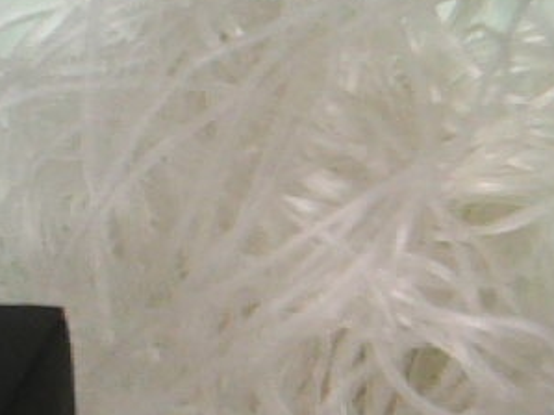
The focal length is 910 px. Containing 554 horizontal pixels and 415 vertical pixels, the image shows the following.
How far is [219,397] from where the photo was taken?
0.548 feet

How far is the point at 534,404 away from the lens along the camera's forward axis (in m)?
0.17

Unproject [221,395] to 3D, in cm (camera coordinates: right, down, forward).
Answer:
(-1.0, 3.4, 16.7)

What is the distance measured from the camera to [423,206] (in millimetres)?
181

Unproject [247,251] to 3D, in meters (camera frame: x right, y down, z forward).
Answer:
(-0.006, 0.008, 0.177)

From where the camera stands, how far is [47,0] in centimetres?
21.4

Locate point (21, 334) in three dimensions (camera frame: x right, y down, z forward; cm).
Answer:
(-2.7, 1.3, 10.1)

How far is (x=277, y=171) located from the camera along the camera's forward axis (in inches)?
7.32

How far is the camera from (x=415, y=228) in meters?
0.18

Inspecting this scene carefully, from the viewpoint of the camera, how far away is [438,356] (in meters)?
0.17

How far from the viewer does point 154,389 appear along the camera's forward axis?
0.552ft

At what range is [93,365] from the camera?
0.17 meters
